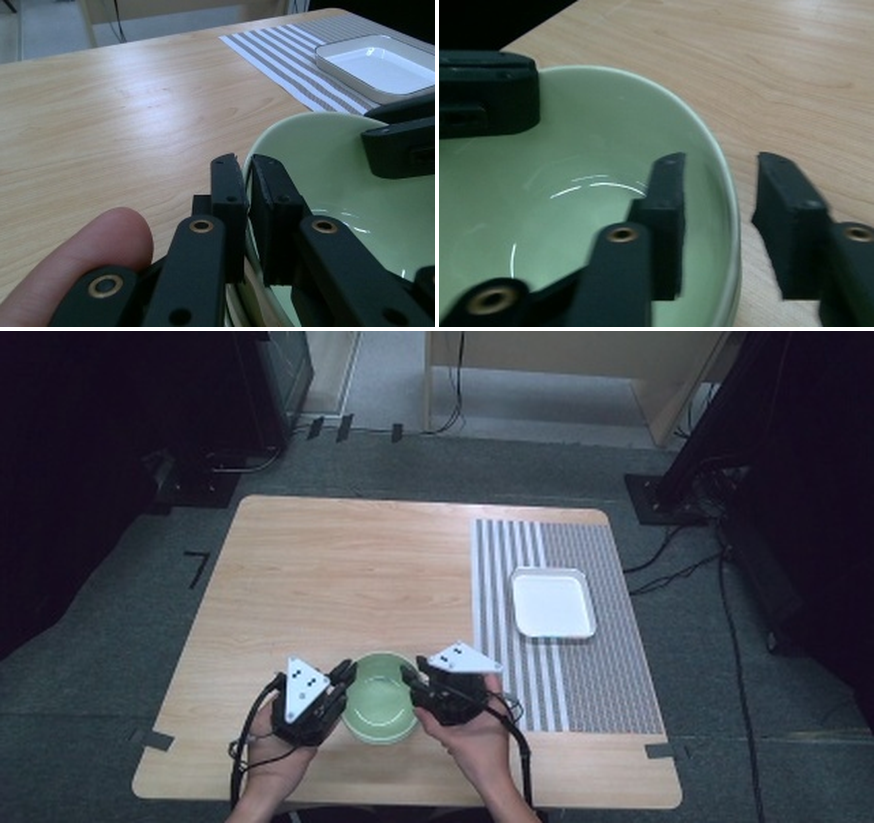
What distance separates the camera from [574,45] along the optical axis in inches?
15.48

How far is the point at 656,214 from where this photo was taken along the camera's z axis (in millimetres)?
74

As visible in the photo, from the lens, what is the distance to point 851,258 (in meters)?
0.059

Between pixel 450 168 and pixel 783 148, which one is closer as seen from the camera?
pixel 450 168

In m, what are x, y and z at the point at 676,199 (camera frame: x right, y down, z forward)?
(0.005, 0.008, 0.078)

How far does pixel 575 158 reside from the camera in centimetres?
17.0

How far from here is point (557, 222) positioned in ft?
0.577

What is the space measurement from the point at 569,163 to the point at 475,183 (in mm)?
40

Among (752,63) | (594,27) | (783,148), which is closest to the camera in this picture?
(783,148)

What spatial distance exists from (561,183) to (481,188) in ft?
0.122

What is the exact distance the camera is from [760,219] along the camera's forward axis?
0.094 metres

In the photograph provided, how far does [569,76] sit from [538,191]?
0.225ft

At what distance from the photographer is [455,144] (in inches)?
5.66

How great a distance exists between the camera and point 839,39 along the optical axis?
0.288 meters

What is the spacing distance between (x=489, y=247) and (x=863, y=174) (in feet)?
0.688

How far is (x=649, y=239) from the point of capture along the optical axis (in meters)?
0.069

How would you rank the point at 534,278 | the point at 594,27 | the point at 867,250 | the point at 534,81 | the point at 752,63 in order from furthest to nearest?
the point at 594,27, the point at 752,63, the point at 534,278, the point at 534,81, the point at 867,250

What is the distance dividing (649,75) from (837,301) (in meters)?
0.286

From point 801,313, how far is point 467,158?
0.555 ft

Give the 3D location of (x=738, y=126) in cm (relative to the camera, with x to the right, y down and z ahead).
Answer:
(6.3, -2.8, 25.2)

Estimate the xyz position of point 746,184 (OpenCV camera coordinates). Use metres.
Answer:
(0.059, 0.014, 0.218)

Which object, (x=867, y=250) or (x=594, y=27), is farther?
(x=594, y=27)

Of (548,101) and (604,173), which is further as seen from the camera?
(604,173)
